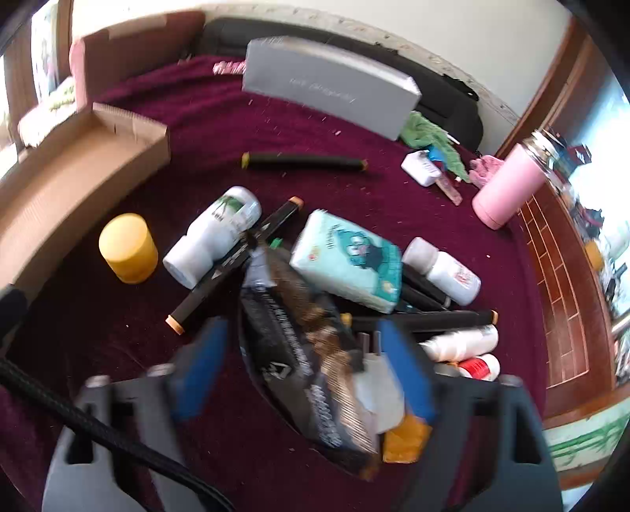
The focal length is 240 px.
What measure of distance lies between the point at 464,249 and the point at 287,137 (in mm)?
263

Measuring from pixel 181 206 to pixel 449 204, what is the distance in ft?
1.10

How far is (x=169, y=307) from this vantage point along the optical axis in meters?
0.14

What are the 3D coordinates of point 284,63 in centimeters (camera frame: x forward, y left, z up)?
(28.7, 2.9, 30.3)

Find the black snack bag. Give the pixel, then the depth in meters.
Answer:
(311, 355), 0.107 meters

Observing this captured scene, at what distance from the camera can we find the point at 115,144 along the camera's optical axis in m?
0.21

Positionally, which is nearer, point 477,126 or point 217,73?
point 217,73

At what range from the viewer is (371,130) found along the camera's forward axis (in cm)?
34.7

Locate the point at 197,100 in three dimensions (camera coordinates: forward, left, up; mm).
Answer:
(293, 164, 246)

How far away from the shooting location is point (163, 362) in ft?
0.41

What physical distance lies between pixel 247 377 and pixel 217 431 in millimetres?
42

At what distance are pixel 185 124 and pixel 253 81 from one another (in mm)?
159

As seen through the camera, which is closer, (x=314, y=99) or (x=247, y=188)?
(x=247, y=188)

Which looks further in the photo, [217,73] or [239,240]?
[217,73]

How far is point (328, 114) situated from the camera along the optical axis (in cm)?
34.3

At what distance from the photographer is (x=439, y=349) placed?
15.5 centimetres

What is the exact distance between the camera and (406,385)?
75mm

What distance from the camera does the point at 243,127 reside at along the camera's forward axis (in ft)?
0.90
